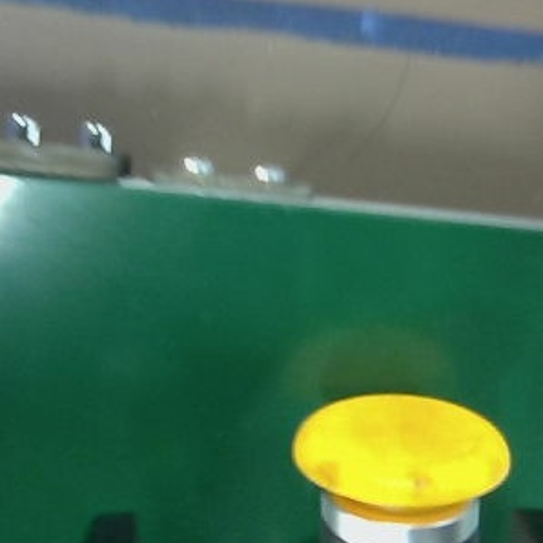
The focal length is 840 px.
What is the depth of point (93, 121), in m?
0.234
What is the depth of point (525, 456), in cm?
18.1
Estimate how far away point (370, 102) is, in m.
0.235
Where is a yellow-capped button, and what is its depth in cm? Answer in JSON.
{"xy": [407, 454], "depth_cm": 15.9}
